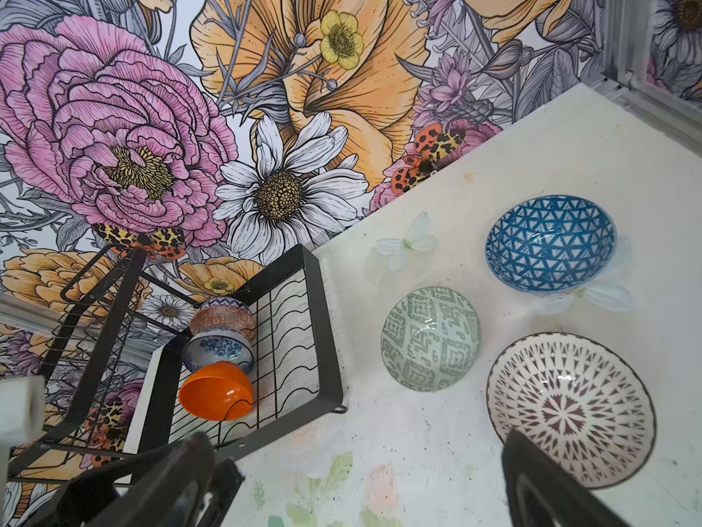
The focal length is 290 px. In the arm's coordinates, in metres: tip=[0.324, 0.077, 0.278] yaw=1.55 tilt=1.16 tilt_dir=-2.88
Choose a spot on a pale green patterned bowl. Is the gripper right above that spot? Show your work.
Pale green patterned bowl: pixel (432, 324)
Going straight down, the gripper lands at: (510, 482)
Error right in the picture ≈ -0.054 m
Error up in the picture ≈ 0.168 m
Picture right, in the arm's axes = (cos(yaw), sin(yaw)) = (cos(1.55), sin(1.55)) = (0.021, 1.000)
Picture up, in the arm's axes = (-sin(yaw), cos(yaw)) = (-1.000, 0.021)
Move = error right × picture right + error up × picture up = -0.054 × (0.021, 1.000) + 0.168 × (-1.000, 0.021) = (-0.169, -0.050) m
New position = tip + move = (0.324, 0.077) + (-0.169, -0.050) = (0.155, 0.027) m
Length of the move = √((-0.169)² + (-0.050)²) = 0.176 m
Lined up (within 0.02 m)? 0.176 ≥ 0.02, so no
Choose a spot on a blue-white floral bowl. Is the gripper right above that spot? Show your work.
Blue-white floral bowl: pixel (552, 238)
Going straight down, the gripper lands at: (510, 482)
Error right in the picture ≈ 0.110 m
Error up in the picture ≈ 0.227 m
Picture right, in the arm's axes = (cos(yaw), sin(yaw)) = (cos(1.55), sin(1.55)) = (0.021, 1.000)
Picture up, in the arm's axes = (-sin(yaw), cos(yaw)) = (-1.000, 0.021)
Move = error right × picture right + error up × picture up = 0.110 × (0.021, 1.000) + 0.227 × (-1.000, 0.021) = (-0.225, 0.115) m
New position = tip + move = (0.324, 0.077) + (-0.225, 0.115) = (0.099, 0.192) m
Length of the move = √((-0.225)² + 0.115²) = 0.253 m
Lined up (within 0.02 m)? 0.253 ≥ 0.02, so no
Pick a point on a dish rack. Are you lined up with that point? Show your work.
Dish rack: pixel (295, 376)
Going straight down, the gripper lands at: (510, 482)
Error right in the picture ≈ -0.282 m
Error up in the picture ≈ 0.135 m
Picture right, in the arm's axes = (cos(yaw), sin(yaw)) = (cos(1.55), sin(1.55)) = (0.021, 1.000)
Picture up, in the arm's axes = (-sin(yaw), cos(yaw)) = (-1.000, 0.021)
Move = error right × picture right + error up × picture up = -0.282 × (0.021, 1.000) + 0.135 × (-1.000, 0.021) = (-0.141, -0.279) m
New position = tip + move = (0.324, 0.077) + (-0.141, -0.279) = (0.183, -0.202) m
Length of the move = √((-0.141)² + (-0.279)²) = 0.313 m
Lined up (within 0.02 m)? 0.313 ≥ 0.02, so no
